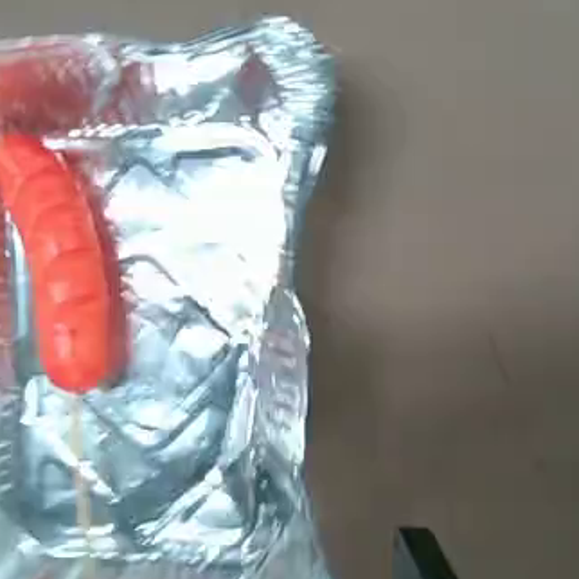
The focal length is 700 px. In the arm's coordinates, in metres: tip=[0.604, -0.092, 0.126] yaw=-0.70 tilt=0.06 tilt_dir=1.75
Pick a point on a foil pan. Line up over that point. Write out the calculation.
Foil pan: pixel (193, 407)
Where the gripper would land: (225, 420)
Offset right in the picture ≈ -0.012 m
Offset up in the picture ≈ 0.004 m
Picture right, in the arm's axes = (cos(yaw), sin(yaw)) = (cos(-0.70), sin(-0.70)) = (0.765, -0.644)
Picture up, in the arm's axes = (-sin(yaw), cos(yaw)) = (0.644, 0.765)
Move = offset right × picture right + offset up × picture up = -0.012 × (0.765, -0.644) + 0.004 × (0.644, 0.765) = (-0.007, 0.011) m
New position = tip + move = (0.604, -0.092) + (-0.007, 0.011) = (0.597, -0.081) m
Distance to move = √((-0.007)² + 0.011²) = 0.013 m
Lined up before the move (within 0.02 m)? 0.013 < 0.02, so yes
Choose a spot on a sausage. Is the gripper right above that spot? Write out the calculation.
Sausage: pixel (67, 267)
Where the gripper would land: (225, 420)
Offset right in the picture ≈ -0.059 m
Offset up in the picture ≈ 0.058 m
Picture right, in the arm's axes = (cos(yaw), sin(yaw)) = (cos(-0.70), sin(-0.70)) = (0.765, -0.644)
Picture up, in the arm's axes = (-sin(yaw), cos(yaw)) = (0.644, 0.765)
Move = offset right × picture right + offset up × picture up = -0.059 × (0.765, -0.644) + 0.058 × (0.644, 0.765) = (-0.008, 0.082) m
New position = tip + move = (0.604, -0.092) + (-0.008, 0.082) = (0.596, -0.010) m
Distance to move = √((-0.008)² + 0.082²) = 0.082 m
Lined up (within 0.02 m)? 0.082 ≥ 0.02, so no
